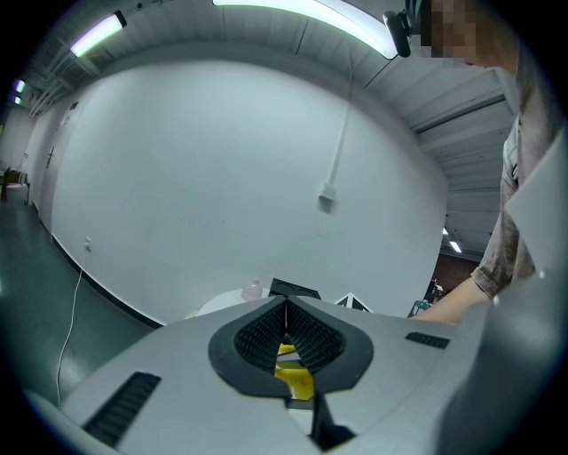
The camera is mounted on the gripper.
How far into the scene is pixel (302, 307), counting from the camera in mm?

84 mm

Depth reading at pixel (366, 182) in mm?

858 mm

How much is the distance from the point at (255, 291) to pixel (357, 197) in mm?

861 mm

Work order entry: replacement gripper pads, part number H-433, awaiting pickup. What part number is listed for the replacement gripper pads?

Part number H-433

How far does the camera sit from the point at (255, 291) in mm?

457 mm

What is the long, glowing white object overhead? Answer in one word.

Light

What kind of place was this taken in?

It is an indoor room with a smooth green floor.

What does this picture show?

A fisheye view past a dark gripper in a room with a big white wall, with a person partly visible at the right.

